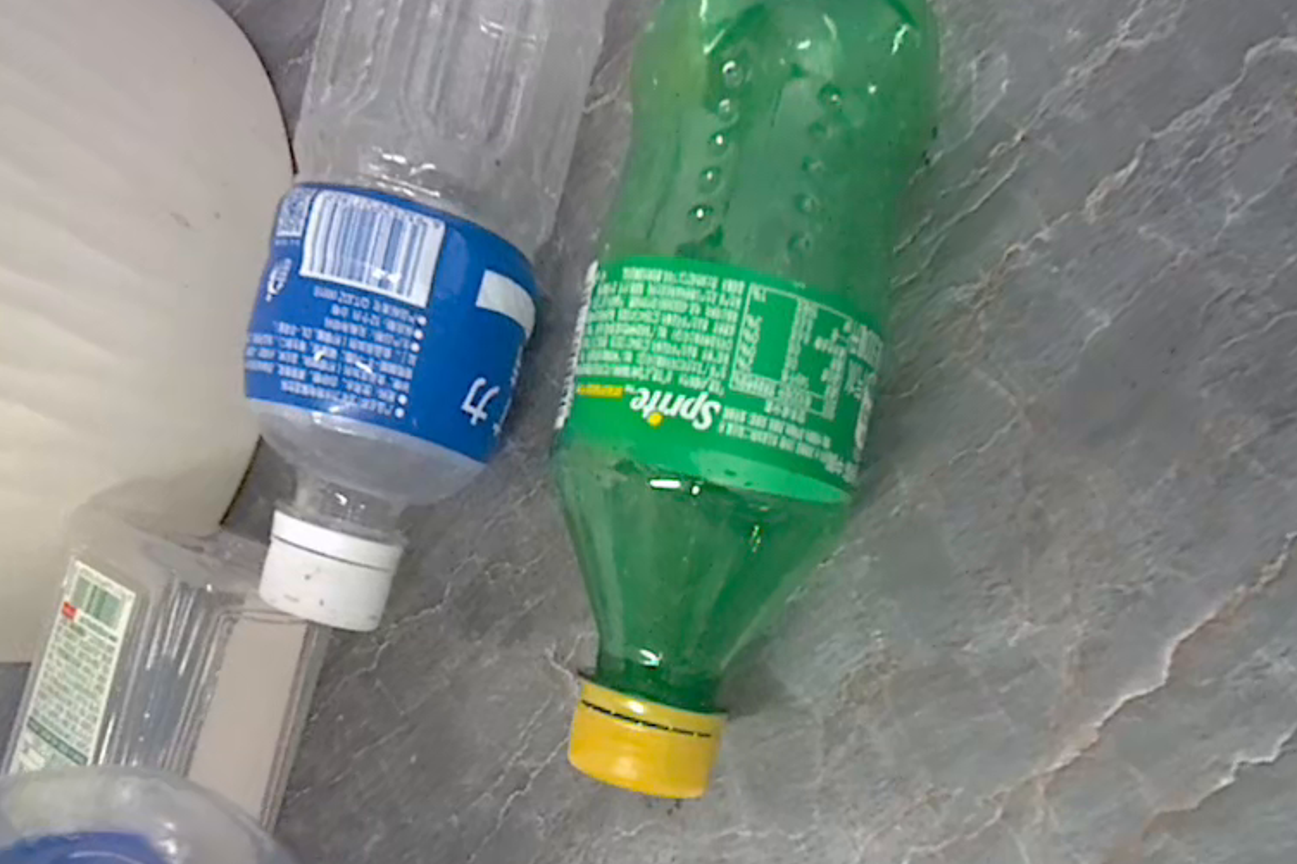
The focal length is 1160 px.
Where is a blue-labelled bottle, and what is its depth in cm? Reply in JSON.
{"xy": [464, 14], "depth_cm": 25.4}
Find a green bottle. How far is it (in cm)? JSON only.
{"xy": [785, 73], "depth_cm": 21.1}
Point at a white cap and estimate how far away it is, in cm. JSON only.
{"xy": [326, 568], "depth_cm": 26.9}
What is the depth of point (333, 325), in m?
0.249
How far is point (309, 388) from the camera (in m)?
0.251
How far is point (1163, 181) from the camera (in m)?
0.229
